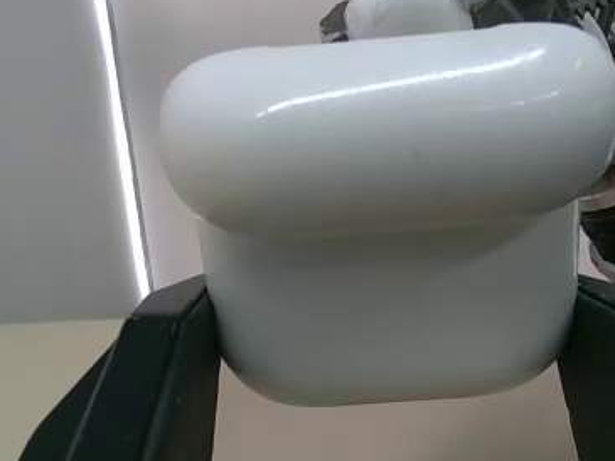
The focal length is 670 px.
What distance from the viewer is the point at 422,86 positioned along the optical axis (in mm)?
70

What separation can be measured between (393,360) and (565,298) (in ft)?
0.081

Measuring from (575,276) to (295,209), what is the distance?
0.041 meters

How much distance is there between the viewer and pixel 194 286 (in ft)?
0.320

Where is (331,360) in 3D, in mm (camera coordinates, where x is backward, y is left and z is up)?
(-87, -3, -17)

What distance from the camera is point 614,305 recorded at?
8.4 centimetres

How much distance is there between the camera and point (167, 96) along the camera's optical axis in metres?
0.080

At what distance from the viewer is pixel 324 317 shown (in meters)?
0.086

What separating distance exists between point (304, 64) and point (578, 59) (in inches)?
1.17

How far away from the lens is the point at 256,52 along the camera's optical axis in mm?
79

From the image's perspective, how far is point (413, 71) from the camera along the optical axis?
71mm

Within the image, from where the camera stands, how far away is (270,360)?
3.58 inches

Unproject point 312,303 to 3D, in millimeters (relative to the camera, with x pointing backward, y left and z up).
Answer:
(-86, -1, -10)

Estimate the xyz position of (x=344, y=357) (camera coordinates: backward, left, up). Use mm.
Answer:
(-87, -5, -17)

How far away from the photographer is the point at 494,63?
71mm

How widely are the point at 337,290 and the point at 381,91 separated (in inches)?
1.06

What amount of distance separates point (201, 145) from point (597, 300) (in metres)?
0.057
